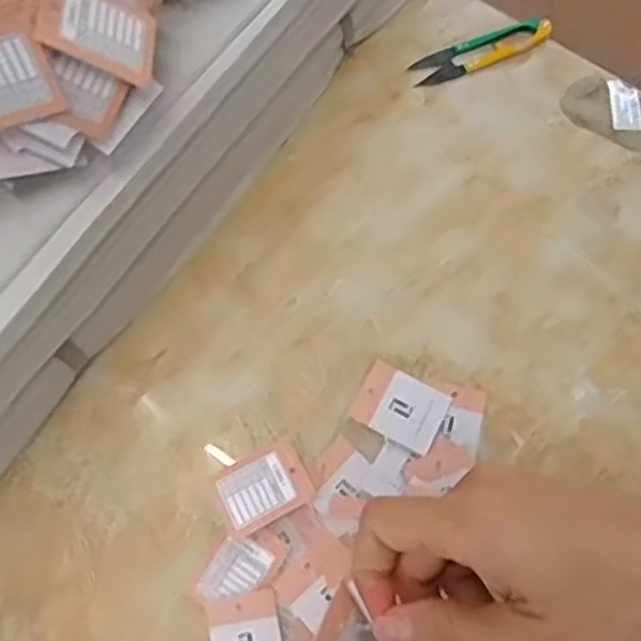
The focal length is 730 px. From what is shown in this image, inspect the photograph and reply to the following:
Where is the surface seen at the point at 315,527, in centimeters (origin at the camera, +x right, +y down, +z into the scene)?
(-0.2, 11.1, 40.2)

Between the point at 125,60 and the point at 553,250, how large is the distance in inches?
10.90

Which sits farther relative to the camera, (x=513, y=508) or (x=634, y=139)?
(x=634, y=139)

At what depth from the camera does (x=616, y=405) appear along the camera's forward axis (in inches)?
16.58

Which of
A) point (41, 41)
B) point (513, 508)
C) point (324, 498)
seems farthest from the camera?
point (324, 498)

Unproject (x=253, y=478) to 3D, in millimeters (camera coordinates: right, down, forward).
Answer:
(-35, 85, 405)

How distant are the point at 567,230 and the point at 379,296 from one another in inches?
5.08

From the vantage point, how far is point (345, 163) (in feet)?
1.560

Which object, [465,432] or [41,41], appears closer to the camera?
[41,41]

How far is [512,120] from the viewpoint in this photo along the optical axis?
0.474 metres

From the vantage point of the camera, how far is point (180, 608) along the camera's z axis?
15.88 inches

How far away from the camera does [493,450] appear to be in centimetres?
41.5

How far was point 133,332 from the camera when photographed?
444 mm

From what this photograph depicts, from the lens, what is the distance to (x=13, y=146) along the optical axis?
1.046 ft

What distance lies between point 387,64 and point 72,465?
1.073 ft

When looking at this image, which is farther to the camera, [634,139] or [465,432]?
[634,139]

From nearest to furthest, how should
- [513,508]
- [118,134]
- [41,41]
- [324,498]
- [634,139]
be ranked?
1. [513,508]
2. [41,41]
3. [118,134]
4. [324,498]
5. [634,139]

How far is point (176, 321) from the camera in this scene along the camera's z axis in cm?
44.3

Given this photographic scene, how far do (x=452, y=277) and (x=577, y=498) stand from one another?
212 millimetres

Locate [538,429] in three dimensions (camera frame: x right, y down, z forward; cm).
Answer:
(12.7, 6.3, 41.8)

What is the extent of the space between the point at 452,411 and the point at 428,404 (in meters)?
0.015

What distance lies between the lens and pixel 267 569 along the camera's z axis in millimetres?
397

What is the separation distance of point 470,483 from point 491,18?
37.2 cm
